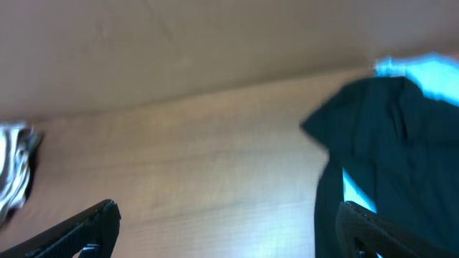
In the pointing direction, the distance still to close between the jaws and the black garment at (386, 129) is 26.8cm.
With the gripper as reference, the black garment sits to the right.
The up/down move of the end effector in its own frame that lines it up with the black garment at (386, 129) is 8.5cm down.
